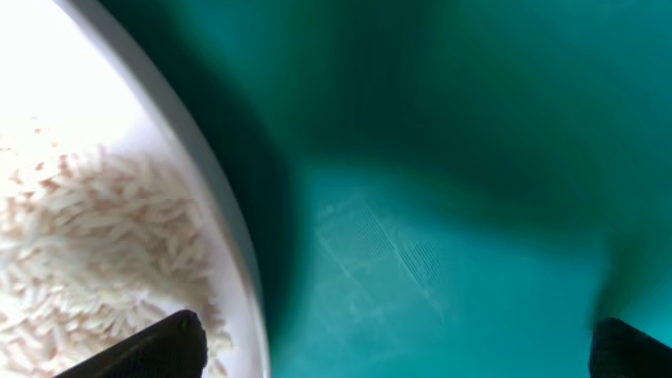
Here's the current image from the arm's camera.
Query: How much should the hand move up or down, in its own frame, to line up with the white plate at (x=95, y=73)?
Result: up 57 mm
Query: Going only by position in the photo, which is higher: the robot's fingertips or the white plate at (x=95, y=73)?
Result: the white plate at (x=95, y=73)
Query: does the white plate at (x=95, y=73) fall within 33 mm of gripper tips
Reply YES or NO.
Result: NO
